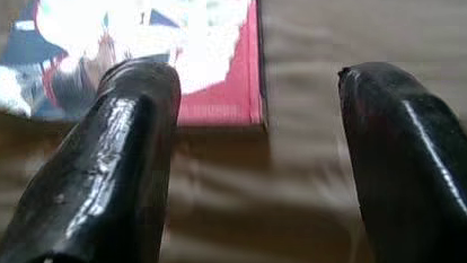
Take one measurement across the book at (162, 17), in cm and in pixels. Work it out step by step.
Actual size ≈ 15.1 cm
Edge pixels: (19, 14), (257, 20)
Size in the image = sqrt((257 - 19)^2 + (20 - 14)^2) = 238 px
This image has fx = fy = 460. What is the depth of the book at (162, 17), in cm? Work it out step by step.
Distance = focal length * actual size / size in the image = 460 * 15.1 / 238 = 29.2 cm
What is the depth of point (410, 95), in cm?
7.7
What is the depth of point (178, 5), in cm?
30.8
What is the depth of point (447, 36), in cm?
31.6
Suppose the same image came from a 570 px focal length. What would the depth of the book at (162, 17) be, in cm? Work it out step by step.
Distance = focal length * actual size / size in the image = 570 * 15.1 / 238 = 36.2 cm
